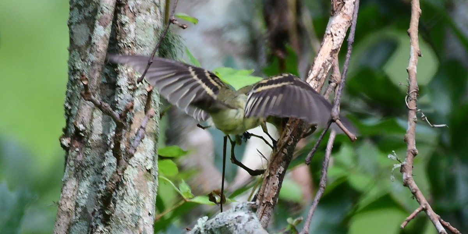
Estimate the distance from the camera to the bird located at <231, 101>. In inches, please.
About 20.3 inches from the camera.
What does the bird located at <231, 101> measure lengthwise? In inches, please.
About 7.3 inches, I think.
